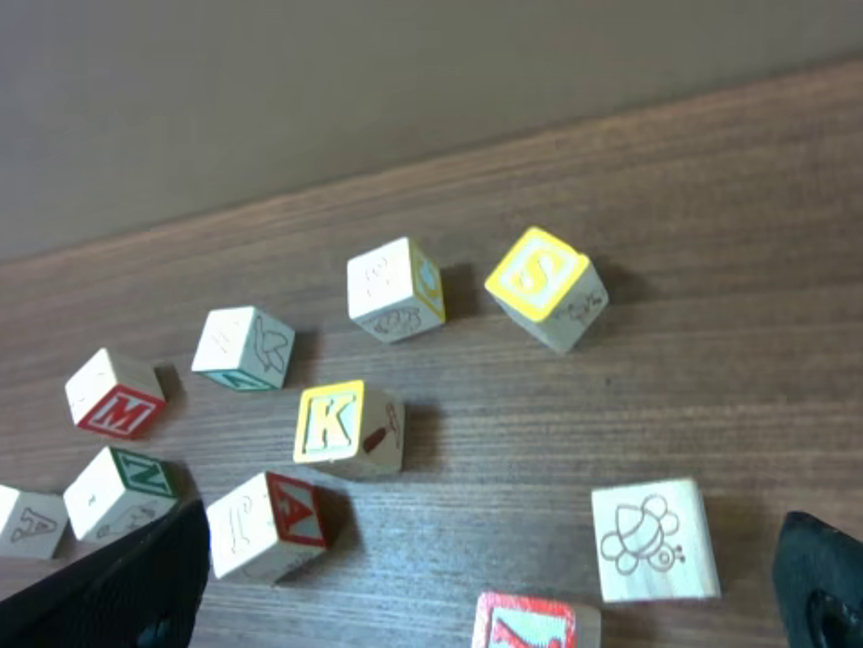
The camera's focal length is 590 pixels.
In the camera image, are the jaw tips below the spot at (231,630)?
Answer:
Nope
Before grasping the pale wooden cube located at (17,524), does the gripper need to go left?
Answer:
Yep
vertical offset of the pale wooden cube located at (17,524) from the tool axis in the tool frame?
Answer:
Down: 13.2 cm
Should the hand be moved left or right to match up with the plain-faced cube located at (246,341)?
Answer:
Left
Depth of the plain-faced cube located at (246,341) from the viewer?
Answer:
About 26.1 cm
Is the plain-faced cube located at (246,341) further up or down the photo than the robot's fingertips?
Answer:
Up
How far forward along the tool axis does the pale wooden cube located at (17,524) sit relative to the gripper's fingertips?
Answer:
About 14.1 cm
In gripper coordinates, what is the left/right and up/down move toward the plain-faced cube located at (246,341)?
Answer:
Left: 11.0 cm, down: 4.4 cm
